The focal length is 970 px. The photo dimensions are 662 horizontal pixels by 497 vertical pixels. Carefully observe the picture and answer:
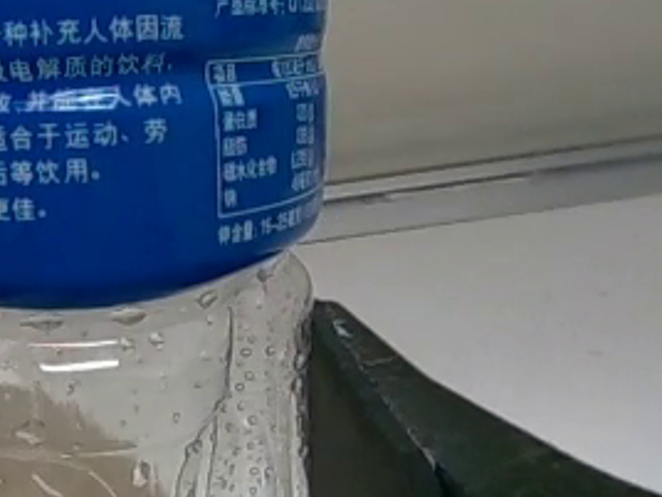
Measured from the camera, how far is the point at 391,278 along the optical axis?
23.07 inches

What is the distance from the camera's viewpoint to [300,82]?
0.373 feet

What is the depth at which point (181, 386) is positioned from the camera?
0.377 ft

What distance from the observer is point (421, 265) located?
0.59m

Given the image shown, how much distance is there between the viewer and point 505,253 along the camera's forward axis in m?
0.59

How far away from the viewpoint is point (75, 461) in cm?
11.5

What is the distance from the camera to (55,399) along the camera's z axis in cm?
11.1

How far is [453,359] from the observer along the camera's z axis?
1.837 ft

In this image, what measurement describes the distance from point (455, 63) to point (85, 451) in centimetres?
46.5

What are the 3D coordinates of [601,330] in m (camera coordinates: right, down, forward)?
(0.144, 0.044, 0.569)

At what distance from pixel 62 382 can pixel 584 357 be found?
482mm

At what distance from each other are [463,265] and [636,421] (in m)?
0.12

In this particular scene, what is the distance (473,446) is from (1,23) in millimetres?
61

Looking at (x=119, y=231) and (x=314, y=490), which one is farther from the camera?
(x=314, y=490)

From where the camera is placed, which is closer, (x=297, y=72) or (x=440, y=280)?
(x=297, y=72)

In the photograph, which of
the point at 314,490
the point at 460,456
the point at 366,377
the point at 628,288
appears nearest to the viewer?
the point at 460,456

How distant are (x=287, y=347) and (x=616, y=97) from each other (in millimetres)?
517

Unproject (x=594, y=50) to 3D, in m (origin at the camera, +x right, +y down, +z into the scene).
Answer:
(0.141, -0.109, 0.565)

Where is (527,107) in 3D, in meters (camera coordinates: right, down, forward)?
(0.113, -0.083, 0.601)

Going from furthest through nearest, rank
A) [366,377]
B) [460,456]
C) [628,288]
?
1. [628,288]
2. [366,377]
3. [460,456]

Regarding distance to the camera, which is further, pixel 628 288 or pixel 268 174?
pixel 628 288

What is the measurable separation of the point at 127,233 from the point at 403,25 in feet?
1.43

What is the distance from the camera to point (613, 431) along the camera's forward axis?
54.0cm
